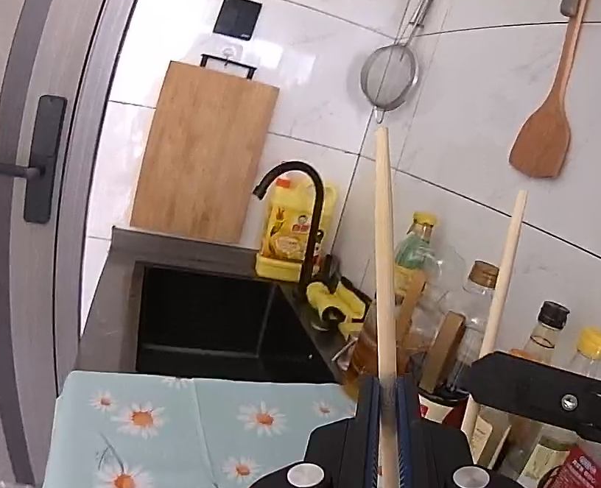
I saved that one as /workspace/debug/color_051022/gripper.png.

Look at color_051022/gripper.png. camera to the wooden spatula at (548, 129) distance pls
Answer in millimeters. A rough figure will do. About 514 mm
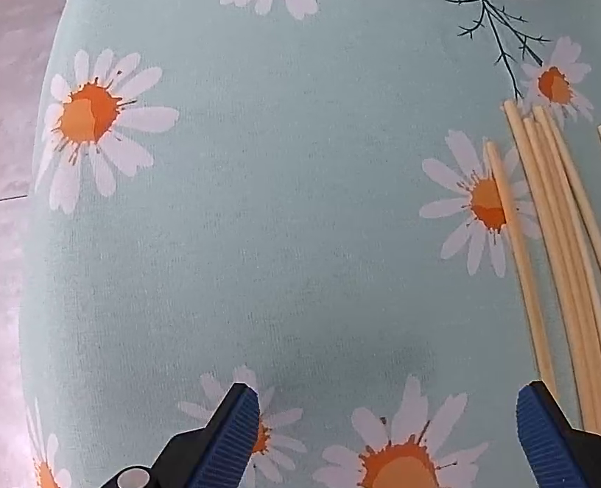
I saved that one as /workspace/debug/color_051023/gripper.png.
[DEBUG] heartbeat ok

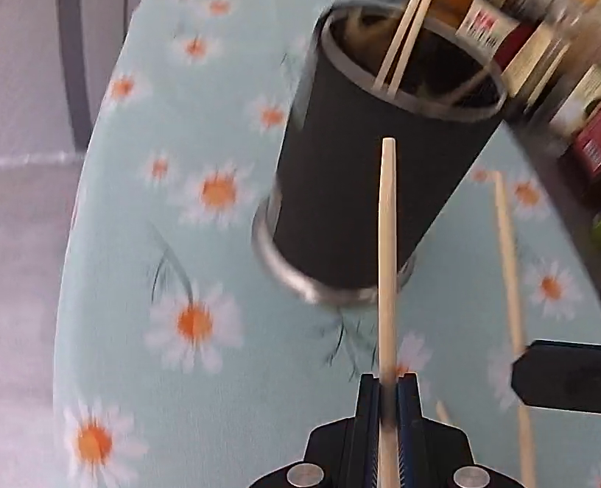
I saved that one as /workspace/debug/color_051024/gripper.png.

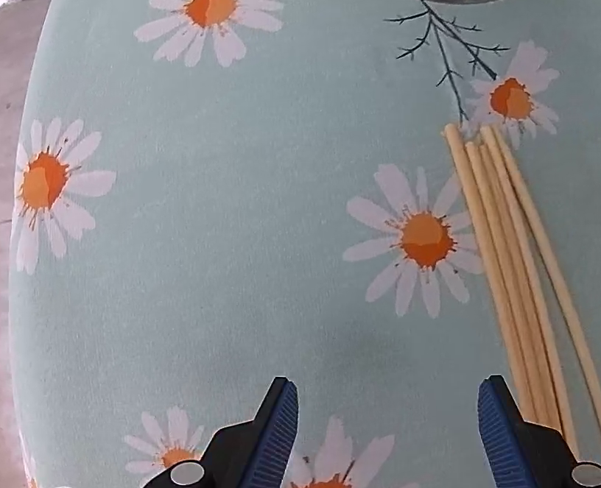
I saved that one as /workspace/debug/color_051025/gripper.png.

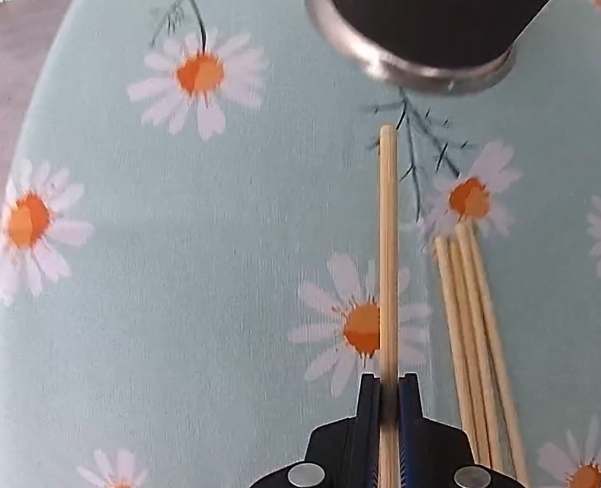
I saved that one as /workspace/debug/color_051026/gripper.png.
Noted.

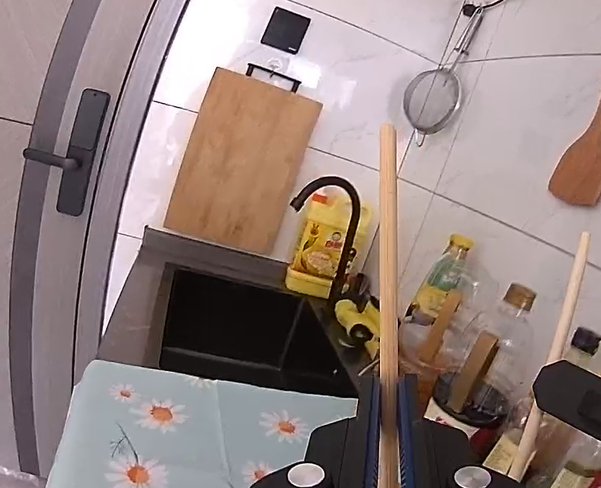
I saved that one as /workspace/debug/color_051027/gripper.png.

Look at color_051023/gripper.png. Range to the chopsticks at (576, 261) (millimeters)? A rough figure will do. About 156 mm
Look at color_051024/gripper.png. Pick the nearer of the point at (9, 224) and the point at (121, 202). The point at (121, 202)
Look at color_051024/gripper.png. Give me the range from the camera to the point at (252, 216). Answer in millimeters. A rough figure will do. About 334 mm
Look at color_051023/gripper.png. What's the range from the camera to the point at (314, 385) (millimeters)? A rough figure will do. About 135 mm
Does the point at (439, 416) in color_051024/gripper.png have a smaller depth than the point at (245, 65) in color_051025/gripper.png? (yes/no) No
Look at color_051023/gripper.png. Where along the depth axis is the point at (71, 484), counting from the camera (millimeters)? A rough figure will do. About 116 mm
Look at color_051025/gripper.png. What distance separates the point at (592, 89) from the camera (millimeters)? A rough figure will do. About 176 mm
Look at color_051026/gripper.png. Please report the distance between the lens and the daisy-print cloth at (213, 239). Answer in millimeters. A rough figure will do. About 175 mm
